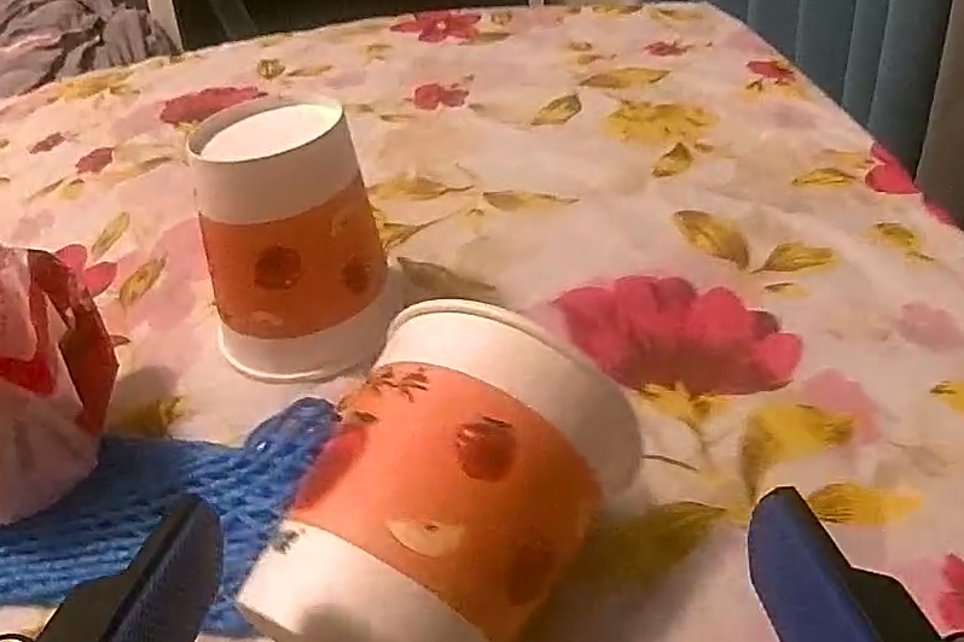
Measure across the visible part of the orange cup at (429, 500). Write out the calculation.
Physical span ~ 5.8 cm
Opposite edges: (332, 437), (557, 583)
Span in the image = sqrt((557 - 332)**2 + (583 - 437)**2) = 268 px
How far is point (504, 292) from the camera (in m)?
0.282
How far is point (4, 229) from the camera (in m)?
0.361
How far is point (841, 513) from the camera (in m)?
0.193
